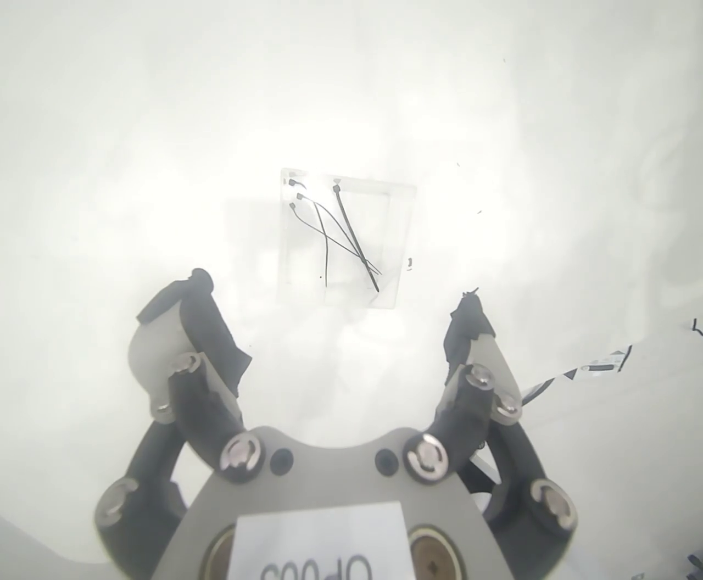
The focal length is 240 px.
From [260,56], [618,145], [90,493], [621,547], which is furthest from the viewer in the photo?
[621,547]

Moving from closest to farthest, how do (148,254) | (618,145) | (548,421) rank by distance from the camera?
(148,254) < (618,145) < (548,421)

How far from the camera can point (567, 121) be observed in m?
0.213

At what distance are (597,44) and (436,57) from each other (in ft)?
0.448

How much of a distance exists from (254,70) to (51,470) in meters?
0.415

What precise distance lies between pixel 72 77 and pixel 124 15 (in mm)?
53

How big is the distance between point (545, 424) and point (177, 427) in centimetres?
183.3

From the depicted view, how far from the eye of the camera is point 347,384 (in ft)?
0.866

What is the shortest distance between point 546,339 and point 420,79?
29.4 centimetres

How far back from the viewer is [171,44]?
0.540 feet

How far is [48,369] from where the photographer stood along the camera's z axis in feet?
0.710

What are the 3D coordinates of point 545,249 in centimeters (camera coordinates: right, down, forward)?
(20.9, -3.9, 24.6)

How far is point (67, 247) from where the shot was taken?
19.1 centimetres

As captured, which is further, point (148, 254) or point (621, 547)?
point (621, 547)

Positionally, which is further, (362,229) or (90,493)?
(90,493)

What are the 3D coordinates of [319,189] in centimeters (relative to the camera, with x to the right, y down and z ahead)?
(-1.5, -8.2, 20.2)

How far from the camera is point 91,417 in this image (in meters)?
0.235

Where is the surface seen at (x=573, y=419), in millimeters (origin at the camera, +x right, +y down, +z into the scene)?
(1275, 714, 1327)

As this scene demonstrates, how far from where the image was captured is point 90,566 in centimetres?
28.5

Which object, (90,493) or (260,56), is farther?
(90,493)

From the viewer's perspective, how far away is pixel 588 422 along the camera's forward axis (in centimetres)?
134.8

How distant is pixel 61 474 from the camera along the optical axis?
0.816 feet

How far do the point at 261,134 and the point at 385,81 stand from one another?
103 mm
